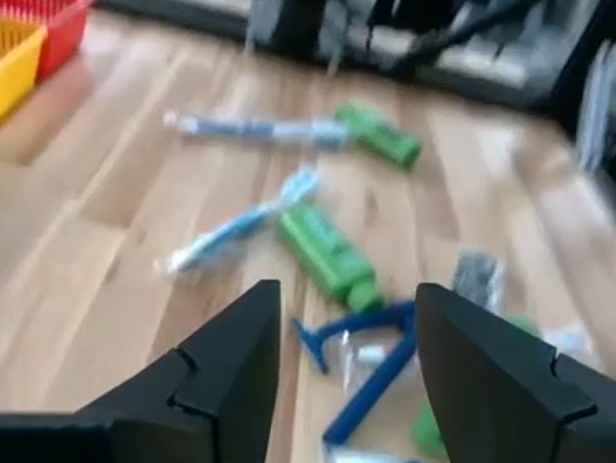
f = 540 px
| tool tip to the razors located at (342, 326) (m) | 0.237 |
